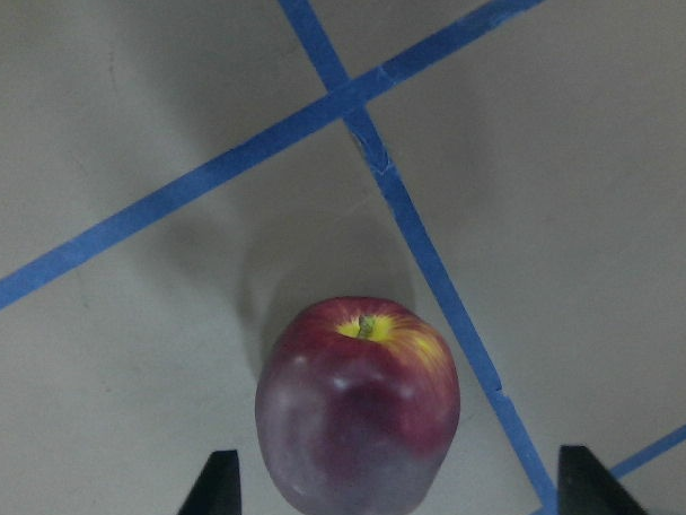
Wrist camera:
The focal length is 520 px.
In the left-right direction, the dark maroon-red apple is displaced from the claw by 1 cm left.
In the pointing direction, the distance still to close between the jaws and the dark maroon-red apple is 2 cm.
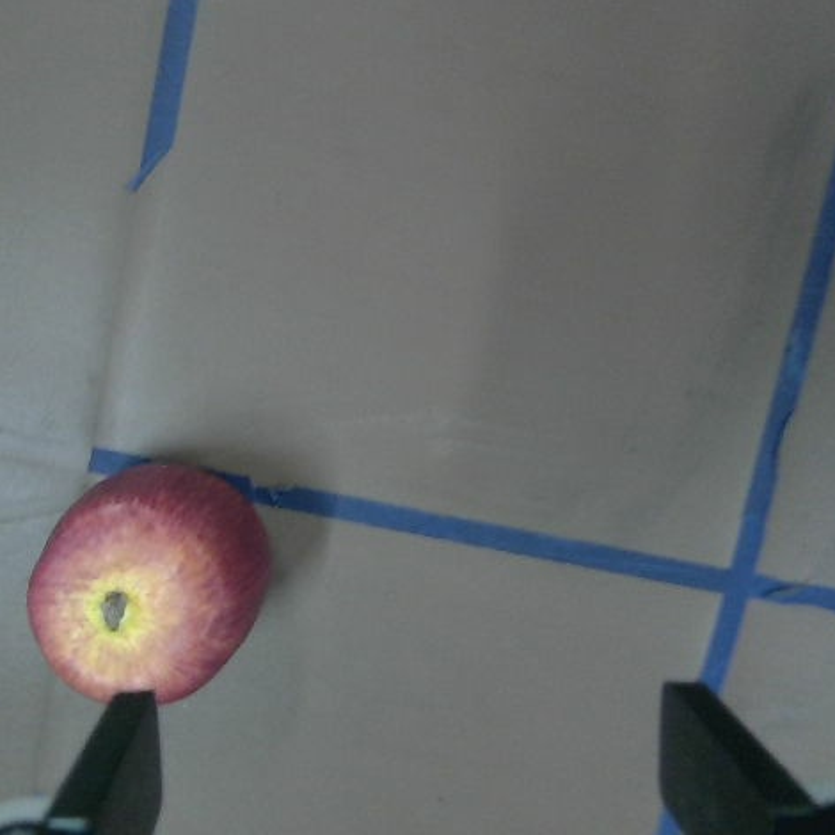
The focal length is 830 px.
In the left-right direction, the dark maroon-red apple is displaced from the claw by 7 cm left.
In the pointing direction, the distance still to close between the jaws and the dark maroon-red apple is 9 cm.
